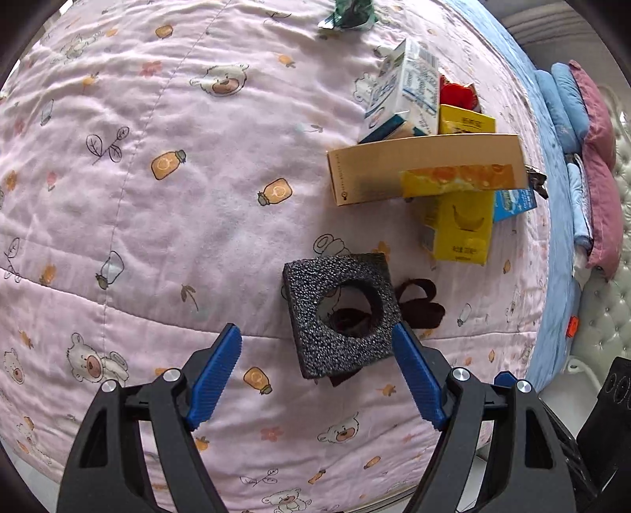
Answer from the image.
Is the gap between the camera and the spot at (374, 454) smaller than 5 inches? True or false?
false

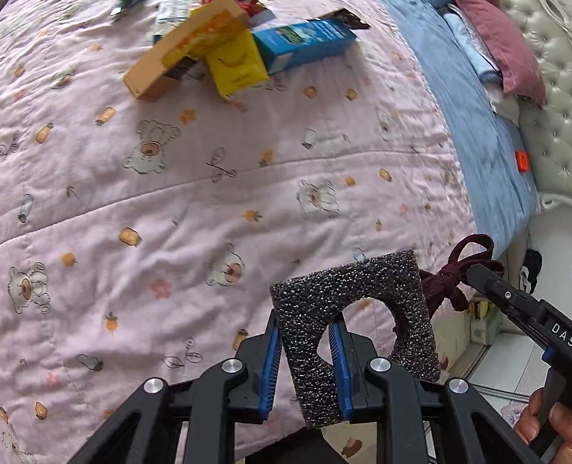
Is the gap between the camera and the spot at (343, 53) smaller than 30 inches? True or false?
true

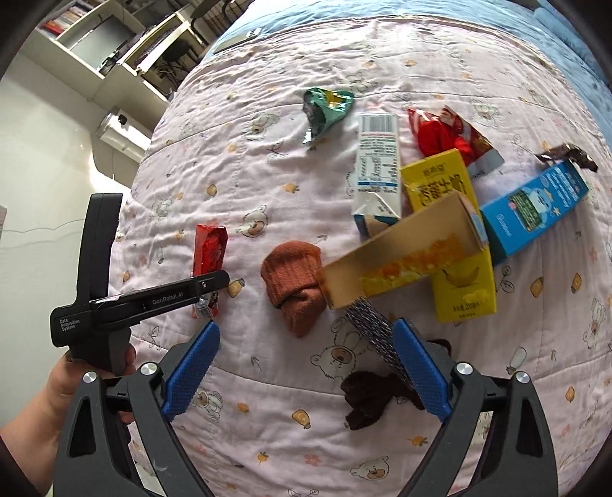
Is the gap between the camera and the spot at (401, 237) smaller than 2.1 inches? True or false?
false

